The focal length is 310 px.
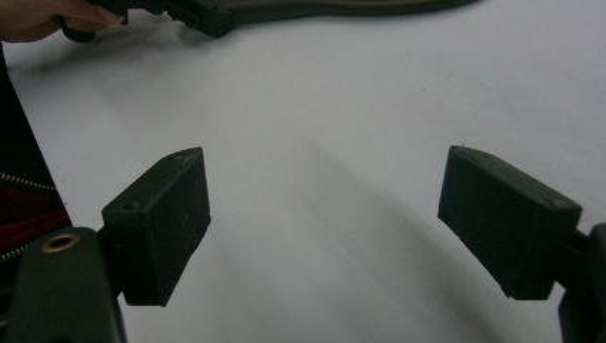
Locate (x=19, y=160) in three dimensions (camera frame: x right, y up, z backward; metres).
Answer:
(-0.224, 0.008, -0.244)

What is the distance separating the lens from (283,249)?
141 millimetres

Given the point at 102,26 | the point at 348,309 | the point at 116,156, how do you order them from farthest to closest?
the point at 102,26 → the point at 116,156 → the point at 348,309

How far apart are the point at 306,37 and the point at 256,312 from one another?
16.3cm

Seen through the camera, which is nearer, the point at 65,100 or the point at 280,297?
the point at 280,297

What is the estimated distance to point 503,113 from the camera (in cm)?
13.9

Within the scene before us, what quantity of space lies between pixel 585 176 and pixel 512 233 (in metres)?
0.08

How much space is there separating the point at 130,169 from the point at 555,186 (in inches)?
8.60

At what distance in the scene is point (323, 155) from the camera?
157 millimetres

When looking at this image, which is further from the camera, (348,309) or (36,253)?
(348,309)

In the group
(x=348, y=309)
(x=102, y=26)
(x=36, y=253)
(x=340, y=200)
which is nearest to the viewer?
(x=36, y=253)

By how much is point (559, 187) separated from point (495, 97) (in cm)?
4.8

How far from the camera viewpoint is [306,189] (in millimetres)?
151

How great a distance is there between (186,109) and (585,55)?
8.41 inches

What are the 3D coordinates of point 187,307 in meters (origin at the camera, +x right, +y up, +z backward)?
(-0.052, -0.063, -0.142)

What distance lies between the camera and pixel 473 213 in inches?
3.31

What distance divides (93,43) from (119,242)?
29.4 cm

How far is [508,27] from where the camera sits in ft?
0.52

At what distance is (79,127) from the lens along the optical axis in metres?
0.23

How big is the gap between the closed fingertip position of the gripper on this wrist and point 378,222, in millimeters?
35

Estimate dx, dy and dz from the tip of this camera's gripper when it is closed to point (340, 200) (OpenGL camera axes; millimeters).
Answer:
(9, -7, -30)

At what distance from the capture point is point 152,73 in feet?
0.76

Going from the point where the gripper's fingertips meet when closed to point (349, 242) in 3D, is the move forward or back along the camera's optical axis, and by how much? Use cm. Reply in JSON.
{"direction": "forward", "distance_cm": 2.1}

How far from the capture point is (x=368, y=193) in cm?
14.1

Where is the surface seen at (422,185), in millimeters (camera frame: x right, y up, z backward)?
(52, -6, -135)

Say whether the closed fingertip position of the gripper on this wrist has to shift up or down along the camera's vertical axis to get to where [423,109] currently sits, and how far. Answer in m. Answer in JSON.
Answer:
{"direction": "up", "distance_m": 0.037}
